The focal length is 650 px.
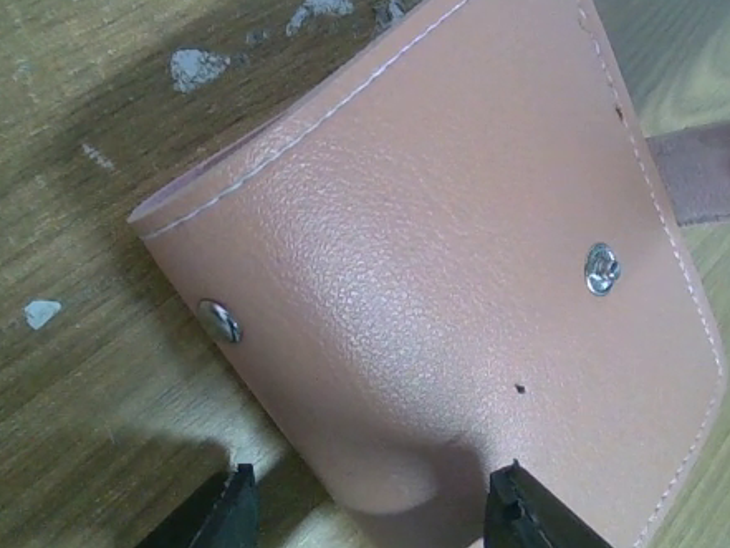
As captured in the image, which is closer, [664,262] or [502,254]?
[502,254]

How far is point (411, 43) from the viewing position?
85 millimetres

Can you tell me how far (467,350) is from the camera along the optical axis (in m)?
0.093

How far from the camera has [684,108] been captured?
0.159 m

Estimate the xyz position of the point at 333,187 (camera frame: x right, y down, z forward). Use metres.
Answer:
(-0.004, -0.010, 0.079)

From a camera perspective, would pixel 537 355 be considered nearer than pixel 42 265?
No

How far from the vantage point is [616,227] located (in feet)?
0.363

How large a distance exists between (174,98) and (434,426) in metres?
0.058

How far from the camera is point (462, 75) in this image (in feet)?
0.294

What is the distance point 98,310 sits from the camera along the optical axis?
8.5 cm

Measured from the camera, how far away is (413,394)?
8.8cm

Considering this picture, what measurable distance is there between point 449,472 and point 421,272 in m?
0.029

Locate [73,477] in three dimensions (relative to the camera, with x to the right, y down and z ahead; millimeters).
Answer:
(-38, 27, 84)

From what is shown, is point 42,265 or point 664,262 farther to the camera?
point 664,262

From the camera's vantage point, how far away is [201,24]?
0.090 meters

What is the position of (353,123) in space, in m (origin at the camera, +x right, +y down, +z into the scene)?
(-0.001, -0.019, 0.080)

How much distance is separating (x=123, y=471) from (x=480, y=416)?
0.051m

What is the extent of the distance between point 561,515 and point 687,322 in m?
0.068

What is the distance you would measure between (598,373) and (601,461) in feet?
0.052

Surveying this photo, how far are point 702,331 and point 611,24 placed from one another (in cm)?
6.8

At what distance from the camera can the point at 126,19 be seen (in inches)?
3.33
